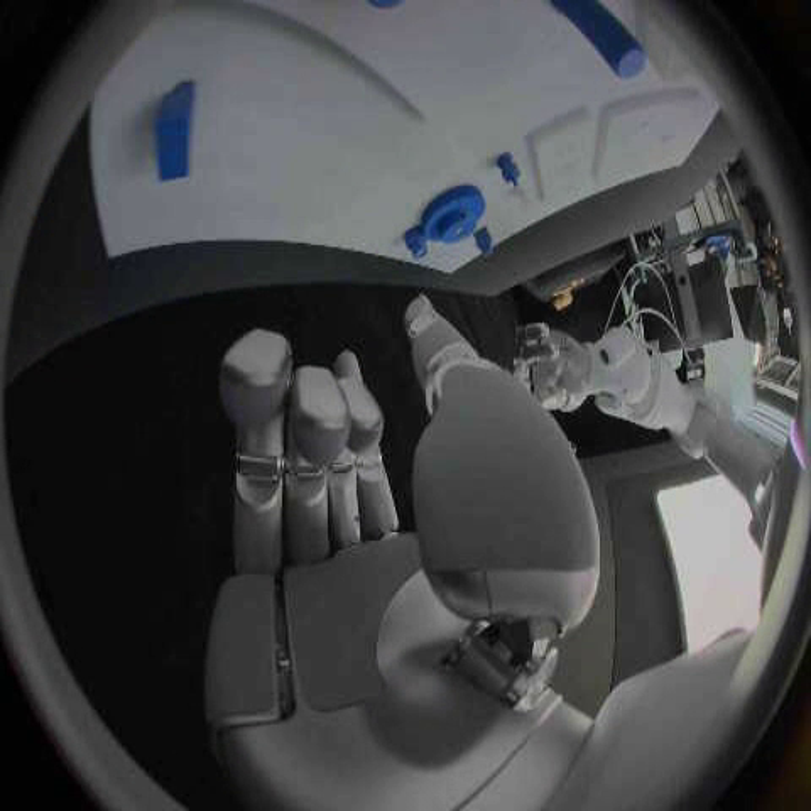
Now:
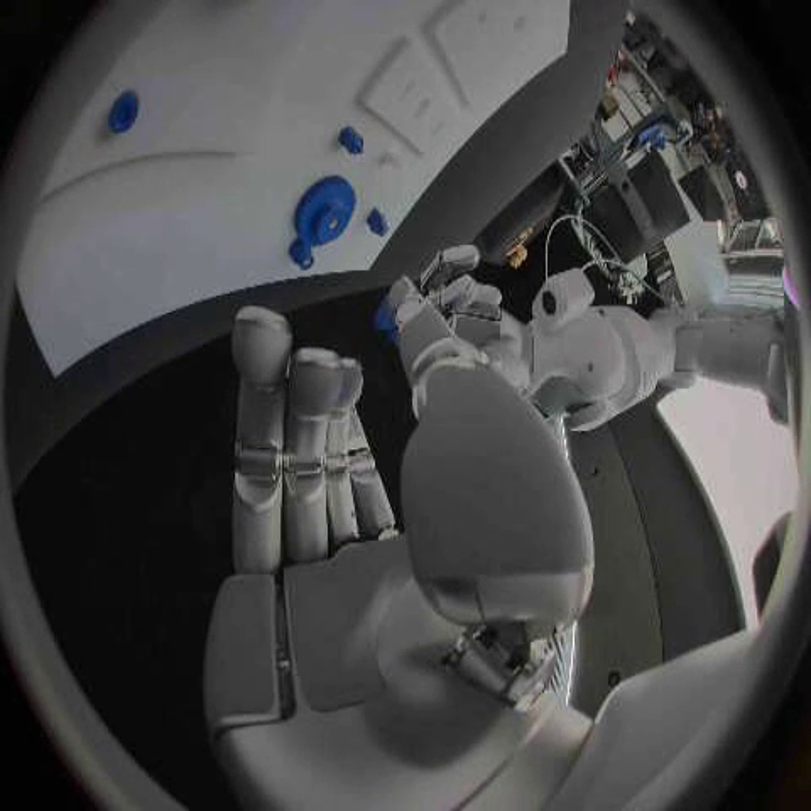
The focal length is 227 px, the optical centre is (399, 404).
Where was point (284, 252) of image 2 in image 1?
[401, 234]
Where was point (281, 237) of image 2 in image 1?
[406, 219]
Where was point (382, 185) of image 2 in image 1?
[502, 210]
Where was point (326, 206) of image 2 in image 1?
[461, 213]
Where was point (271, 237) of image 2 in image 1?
[398, 214]
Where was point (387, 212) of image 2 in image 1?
[496, 234]
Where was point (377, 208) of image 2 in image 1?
[488, 228]
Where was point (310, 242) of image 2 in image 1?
[430, 235]
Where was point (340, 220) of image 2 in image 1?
[466, 230]
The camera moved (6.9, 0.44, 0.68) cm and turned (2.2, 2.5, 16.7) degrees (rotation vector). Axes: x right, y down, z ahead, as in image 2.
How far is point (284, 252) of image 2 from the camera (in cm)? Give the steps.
Match in image 1: (401, 234)
Lens distortion: too large to triangulate
Depth ≈ 18.6 cm
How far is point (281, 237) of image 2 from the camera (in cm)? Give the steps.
Match in image 1: (406, 219)
Lens distortion: too large to triangulate
Depth ≈ 16.8 cm
